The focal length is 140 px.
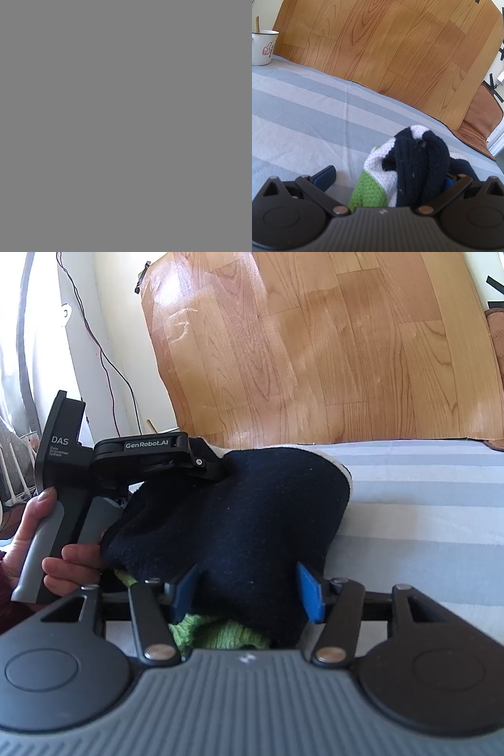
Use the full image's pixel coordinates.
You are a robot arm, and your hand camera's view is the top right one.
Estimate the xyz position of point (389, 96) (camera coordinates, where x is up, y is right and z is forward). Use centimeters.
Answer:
(9.8, 3.7, 46.8)

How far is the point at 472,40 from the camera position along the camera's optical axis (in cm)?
36.4

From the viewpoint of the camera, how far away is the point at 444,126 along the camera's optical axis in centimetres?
50.5

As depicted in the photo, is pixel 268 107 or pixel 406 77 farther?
pixel 406 77

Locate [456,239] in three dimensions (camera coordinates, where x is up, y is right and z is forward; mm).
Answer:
(-43, 30, 36)

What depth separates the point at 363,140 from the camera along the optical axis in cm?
22.0

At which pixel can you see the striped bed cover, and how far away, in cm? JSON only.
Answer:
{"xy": [282, 116], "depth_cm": 17.5}

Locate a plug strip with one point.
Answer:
[503, 74]

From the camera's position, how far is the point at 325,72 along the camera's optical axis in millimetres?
392

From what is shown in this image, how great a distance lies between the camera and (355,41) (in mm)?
365

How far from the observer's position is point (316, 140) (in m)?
0.175

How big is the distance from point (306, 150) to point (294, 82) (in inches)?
7.29

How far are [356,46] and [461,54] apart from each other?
35.5 cm

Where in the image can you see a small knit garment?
(418, 158)

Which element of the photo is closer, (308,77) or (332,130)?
(332,130)

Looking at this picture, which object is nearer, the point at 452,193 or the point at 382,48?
the point at 452,193

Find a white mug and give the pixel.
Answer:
(259,48)

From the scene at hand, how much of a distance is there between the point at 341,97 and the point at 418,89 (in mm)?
283

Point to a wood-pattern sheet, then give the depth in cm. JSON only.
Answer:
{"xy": [389, 48], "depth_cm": 38.8}

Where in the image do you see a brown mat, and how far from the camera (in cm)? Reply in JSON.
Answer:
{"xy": [482, 116], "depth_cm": 54.8}

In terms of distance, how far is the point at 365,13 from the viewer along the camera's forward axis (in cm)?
31.5

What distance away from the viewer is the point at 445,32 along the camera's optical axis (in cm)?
35.5

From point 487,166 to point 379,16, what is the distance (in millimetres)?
621
